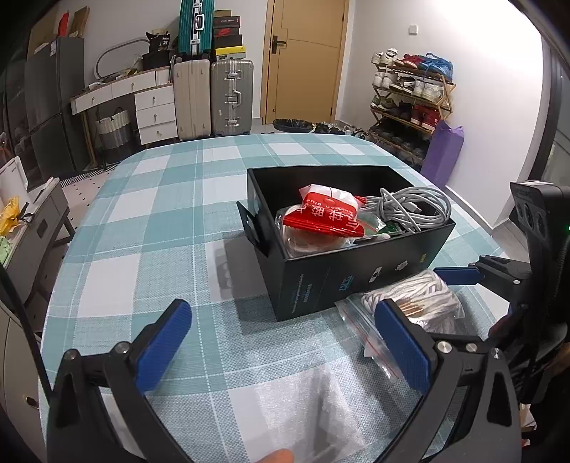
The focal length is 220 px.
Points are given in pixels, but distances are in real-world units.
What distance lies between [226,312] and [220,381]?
0.059 meters

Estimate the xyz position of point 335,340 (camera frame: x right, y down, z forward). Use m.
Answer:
(0.040, 0.081, 0.155)

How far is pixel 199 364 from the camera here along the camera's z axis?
13.0cm

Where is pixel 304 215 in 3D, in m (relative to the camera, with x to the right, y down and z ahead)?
(0.015, -0.016, 0.161)

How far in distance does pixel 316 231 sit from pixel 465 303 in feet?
0.670

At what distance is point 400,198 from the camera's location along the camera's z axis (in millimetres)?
190

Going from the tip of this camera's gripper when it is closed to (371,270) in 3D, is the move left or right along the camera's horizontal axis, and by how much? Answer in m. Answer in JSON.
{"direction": "right", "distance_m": 0.064}

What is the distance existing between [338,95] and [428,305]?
2.757m

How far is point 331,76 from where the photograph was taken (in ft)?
6.544

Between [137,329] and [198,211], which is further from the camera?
[198,211]

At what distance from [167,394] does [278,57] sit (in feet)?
8.278

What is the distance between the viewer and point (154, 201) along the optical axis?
0.902 feet

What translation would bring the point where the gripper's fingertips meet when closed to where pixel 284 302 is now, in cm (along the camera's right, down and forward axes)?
(0.1, 1.1, 1.8)

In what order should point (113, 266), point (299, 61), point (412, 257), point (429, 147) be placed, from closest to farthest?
point (412, 257) < point (113, 266) < point (429, 147) < point (299, 61)

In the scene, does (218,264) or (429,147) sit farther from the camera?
(429,147)

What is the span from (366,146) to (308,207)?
0.486 meters

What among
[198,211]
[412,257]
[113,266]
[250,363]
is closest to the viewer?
[250,363]

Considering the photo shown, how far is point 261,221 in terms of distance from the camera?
0.528 ft

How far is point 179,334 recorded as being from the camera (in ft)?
0.298

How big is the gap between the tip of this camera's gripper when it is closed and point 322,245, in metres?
0.054

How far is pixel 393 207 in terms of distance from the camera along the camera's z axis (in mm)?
196

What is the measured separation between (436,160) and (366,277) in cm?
143.2

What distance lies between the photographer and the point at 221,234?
0.235 metres

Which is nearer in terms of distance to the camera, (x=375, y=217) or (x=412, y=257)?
(x=412, y=257)

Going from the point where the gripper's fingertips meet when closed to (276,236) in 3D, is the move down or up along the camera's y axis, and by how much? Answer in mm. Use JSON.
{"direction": "up", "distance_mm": 35}

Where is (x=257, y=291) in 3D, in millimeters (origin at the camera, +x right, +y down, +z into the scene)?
(-23, 47, 185)

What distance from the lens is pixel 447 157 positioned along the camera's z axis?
107.3cm
